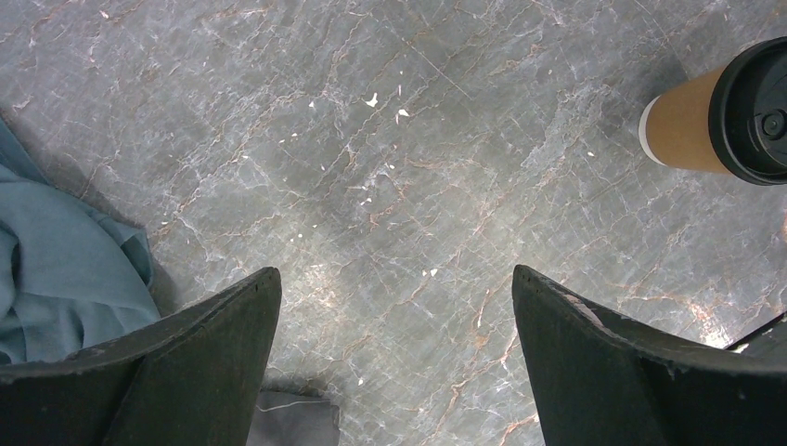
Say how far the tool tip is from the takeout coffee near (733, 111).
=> The gap is 24 cm.
